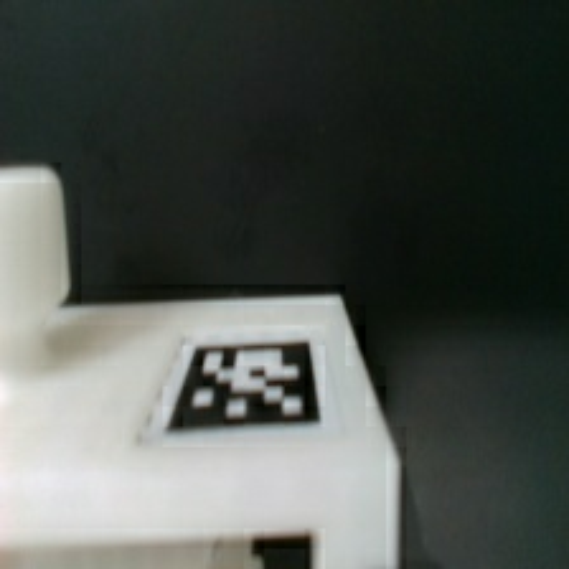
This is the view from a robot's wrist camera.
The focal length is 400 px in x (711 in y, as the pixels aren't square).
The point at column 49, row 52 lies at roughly 8.2 cm from the camera.
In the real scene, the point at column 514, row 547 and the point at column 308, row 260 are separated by 6.4 cm, point to point.
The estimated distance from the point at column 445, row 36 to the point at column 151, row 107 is 6.0 cm.
